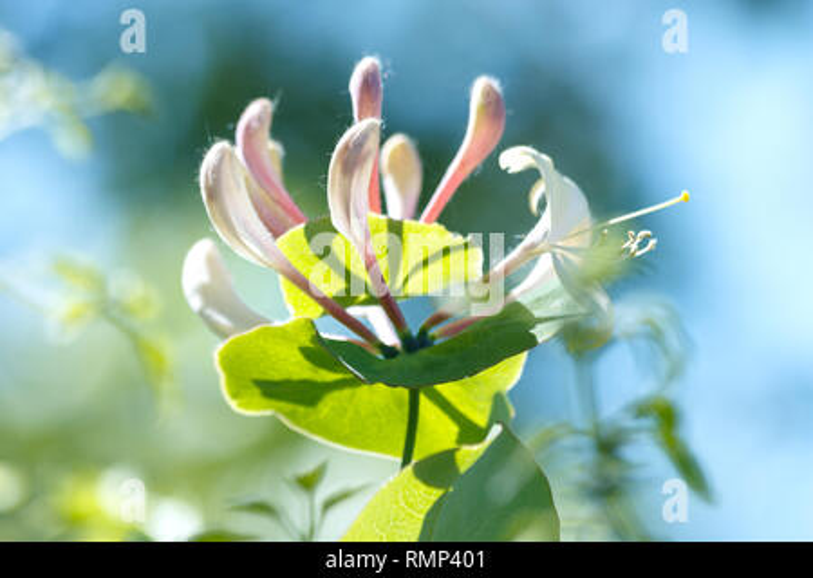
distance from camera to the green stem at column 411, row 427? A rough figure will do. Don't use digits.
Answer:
Two hundred forty-six millimetres.
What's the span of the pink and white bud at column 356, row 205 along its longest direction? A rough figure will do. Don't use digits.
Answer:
Thirty-six millimetres.
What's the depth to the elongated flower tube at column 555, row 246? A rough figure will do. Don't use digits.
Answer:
Two hundred forty-five millimetres.
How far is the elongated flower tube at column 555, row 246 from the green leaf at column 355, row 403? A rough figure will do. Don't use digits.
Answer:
Fifty-two millimetres.
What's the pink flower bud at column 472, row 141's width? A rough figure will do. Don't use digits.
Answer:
Six millimetres.
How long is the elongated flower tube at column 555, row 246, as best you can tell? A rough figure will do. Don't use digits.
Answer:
Forty-nine millimetres.
